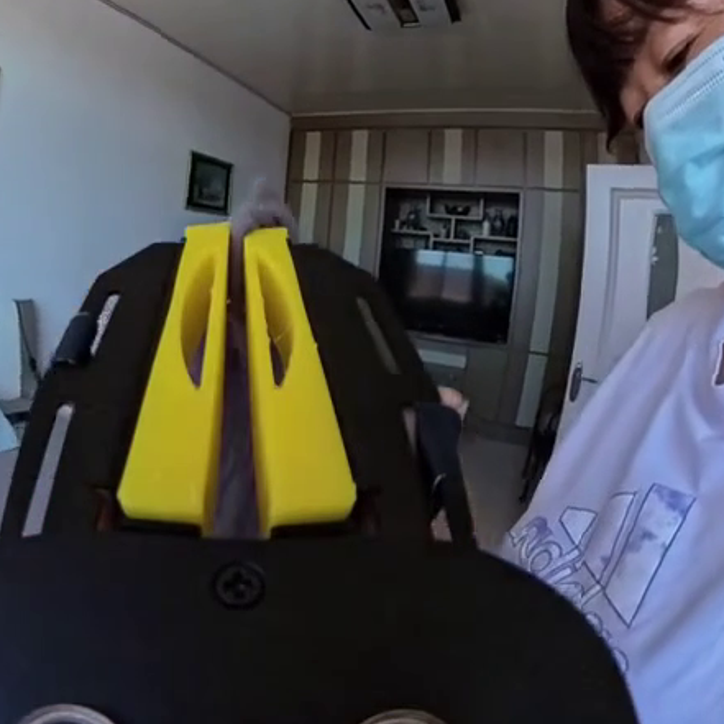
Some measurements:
Can you tell how much farther the camera is from the spot at pixel <603, 274> than from the spot at pixel <40, 352>? In metres, please. Leave out the unit. -> 0.45
Verify: the spot at pixel <35, 256> has smaller depth from the camera than the spot at pixel <458, 227>. (yes/no) -> Yes.
Which sits further from the lens, the spot at pixel <453, 46> or the spot at pixel <207, 5>? -> spot at pixel <453, 46>
Can you measure the spot at pixel <603, 274> to the spot at pixel <453, 46>? In metres, please. Leave out the unit. -> 1.83
